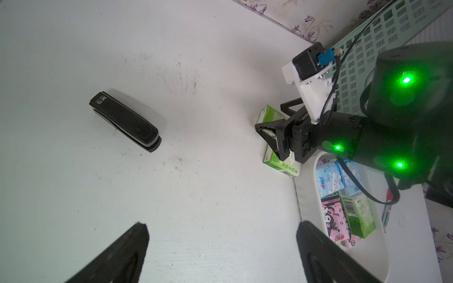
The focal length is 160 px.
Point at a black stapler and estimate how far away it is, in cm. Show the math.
Pixel: (125, 125)
Endpoints: (119, 129), (133, 111)
Span in pixels = sqrt((133 - 119)^2 + (129 - 111)^2) = 23 px
True span: about 3.1 cm
Distance from the camera = focal length * true span / span in pixels = 160 * 3.1 / 23 = 21.6 cm
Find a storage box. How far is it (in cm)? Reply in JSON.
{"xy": [306, 196], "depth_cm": 31.9}
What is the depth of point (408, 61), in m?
0.133
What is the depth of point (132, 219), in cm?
23.6
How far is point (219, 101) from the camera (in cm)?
33.1
